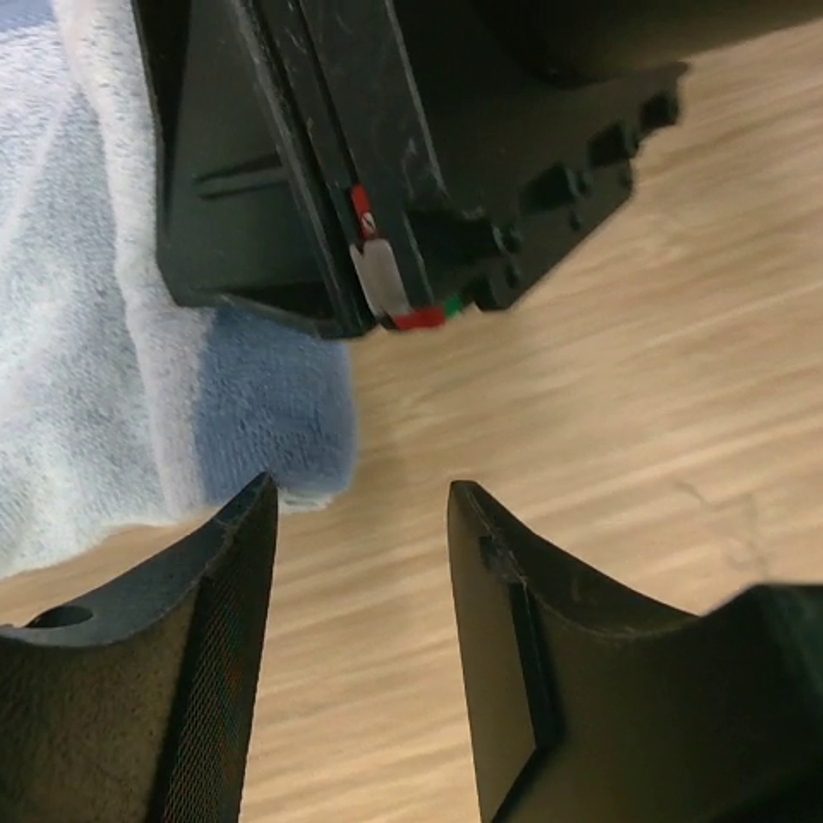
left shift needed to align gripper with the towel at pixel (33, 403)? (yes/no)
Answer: yes
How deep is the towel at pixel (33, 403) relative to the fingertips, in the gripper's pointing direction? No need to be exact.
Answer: approx. 3 cm
